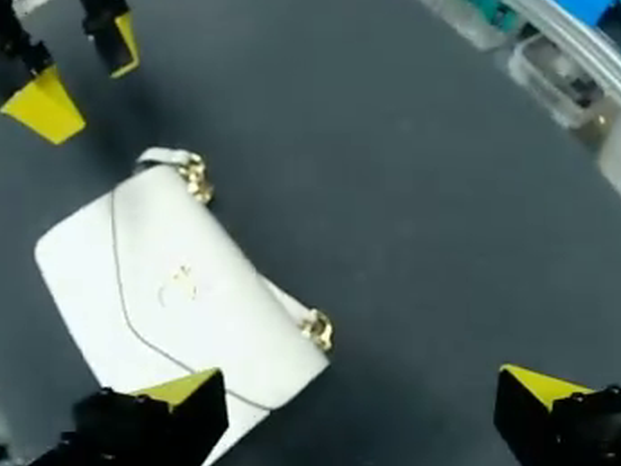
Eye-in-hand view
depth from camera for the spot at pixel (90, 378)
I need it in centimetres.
25.9 cm

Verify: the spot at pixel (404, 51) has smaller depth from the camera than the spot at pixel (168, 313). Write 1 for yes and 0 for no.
0

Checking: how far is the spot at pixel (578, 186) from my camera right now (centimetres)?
35.7 cm

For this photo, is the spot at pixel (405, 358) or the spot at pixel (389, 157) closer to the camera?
The spot at pixel (405, 358)

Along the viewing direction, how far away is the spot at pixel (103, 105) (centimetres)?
36.3 cm

